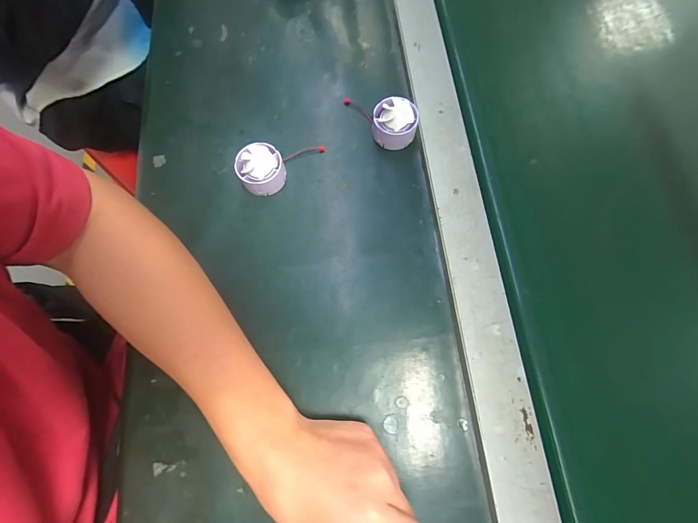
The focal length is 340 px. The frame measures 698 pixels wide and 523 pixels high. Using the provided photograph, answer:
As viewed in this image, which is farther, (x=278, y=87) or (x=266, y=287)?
(x=278, y=87)

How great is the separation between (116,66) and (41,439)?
1.648 feet

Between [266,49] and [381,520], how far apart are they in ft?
1.55

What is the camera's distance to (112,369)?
39.3 cm

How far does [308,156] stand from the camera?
0.37 meters

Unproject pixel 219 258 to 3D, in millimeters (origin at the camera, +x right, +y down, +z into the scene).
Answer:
(-127, -4, 337)

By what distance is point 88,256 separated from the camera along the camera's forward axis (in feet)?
0.85

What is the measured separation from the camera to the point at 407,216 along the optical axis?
34.6 centimetres

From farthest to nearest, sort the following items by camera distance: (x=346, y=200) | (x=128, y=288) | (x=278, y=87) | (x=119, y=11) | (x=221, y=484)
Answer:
(x=119, y=11) → (x=278, y=87) → (x=346, y=200) → (x=221, y=484) → (x=128, y=288)

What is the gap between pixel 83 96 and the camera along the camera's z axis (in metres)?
0.51

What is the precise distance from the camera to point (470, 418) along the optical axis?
297mm

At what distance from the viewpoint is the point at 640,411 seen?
0.76 m

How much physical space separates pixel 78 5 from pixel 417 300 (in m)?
0.50

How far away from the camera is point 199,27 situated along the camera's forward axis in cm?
41.9

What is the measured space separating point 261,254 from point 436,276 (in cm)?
17.3

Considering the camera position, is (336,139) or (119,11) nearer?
(336,139)

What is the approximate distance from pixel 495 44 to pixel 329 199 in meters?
1.47

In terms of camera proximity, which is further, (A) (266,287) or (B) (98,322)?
(B) (98,322)

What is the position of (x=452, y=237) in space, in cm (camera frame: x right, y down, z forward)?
(10.2, -2.4, 33.7)

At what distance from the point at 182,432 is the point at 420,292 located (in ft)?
0.80

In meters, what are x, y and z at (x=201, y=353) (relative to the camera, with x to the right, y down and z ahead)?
(-0.110, 0.069, 0.256)

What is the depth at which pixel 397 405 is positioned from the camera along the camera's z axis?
297mm

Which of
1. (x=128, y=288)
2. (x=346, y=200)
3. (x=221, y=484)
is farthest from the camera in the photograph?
(x=346, y=200)
